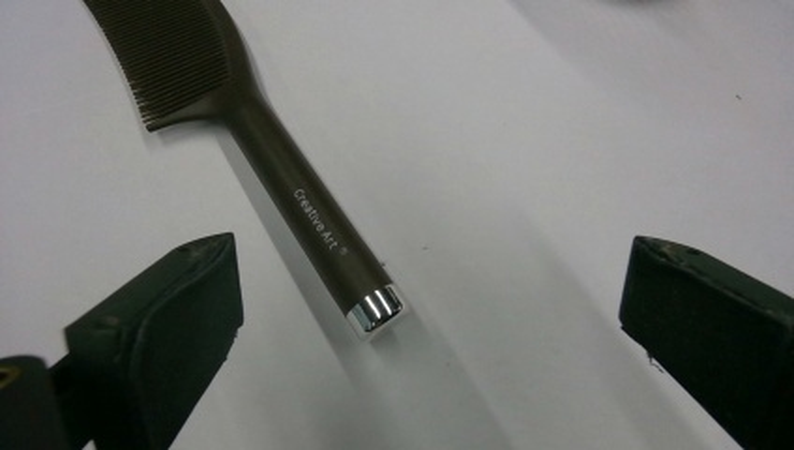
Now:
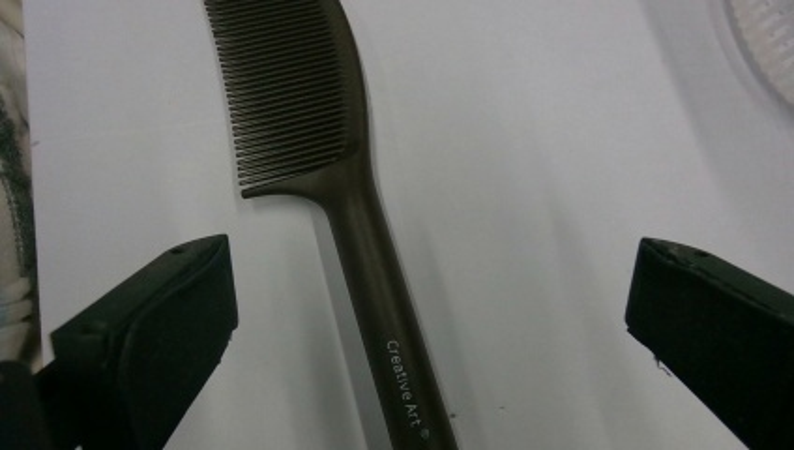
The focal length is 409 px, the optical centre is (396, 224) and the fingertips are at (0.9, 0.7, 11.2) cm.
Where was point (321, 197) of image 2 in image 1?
[218, 114]
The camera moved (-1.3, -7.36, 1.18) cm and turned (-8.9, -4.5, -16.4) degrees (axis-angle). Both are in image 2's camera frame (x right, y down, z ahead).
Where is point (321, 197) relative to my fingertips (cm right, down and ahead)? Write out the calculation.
Match in image 1: (218, 114)
Lens distortion: small
Without the rotation = (218, 114) rotated by (8.9, 4.5, 16.4) degrees = (293, 3)
Disparity in y = 3 - 197 = -194 px
Pixels from centre = 3 - 224 = -221 px
Depth = (focal length * move down - pixels from centre * move ahead) / disparity = (409 * (-7.36) - (-221) * 1.18) / (-194) = (-3010.24 - (-260.78)) / (-194) = -2749.46 / (-194) = 14.2 cm
Right of the camera = (x - centre x) * depth / focal length = (321 - 396) * 14.2 / 409 = -2.6 cm
Down from the camera = (y - centre y) * depth / focal length = (197 - 224) * 14.2 / 409 = -0.9 cm
Offset = (right, down, depth) - fingertips = (-2.6, -0.9, 14.2) - (0.9, 0.7, 11.2) = (-3.5, -1.6, 3.0) cm
If I closed now, would that point be between the fingertips? no
